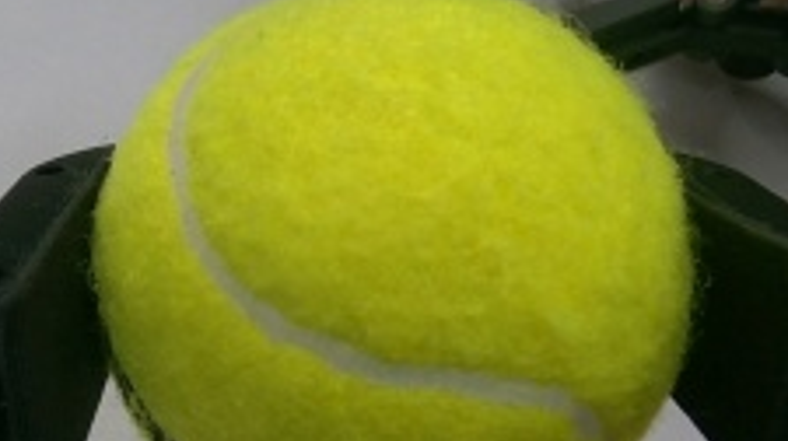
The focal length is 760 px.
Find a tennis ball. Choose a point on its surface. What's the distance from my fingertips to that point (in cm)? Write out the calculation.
Where the fingertips would meet: at (359, 233), depth ≈ 10.8 cm
Tennis ball: at (394, 257), depth ≈ 7.2 cm
Forward = object depth − fingertip depth = 7.2 − 10.8 = -3.6 cm
Right of the fingertips ≈ 0.2 cm
Down from the fingertips ≈ 0.4 cm
Distance = √(forward² + right² + down²) = √((-3.6)² + 0.2² + 0.4²) = 3.6 cm
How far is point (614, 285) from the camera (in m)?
0.07
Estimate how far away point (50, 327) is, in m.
0.08
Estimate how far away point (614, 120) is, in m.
0.08
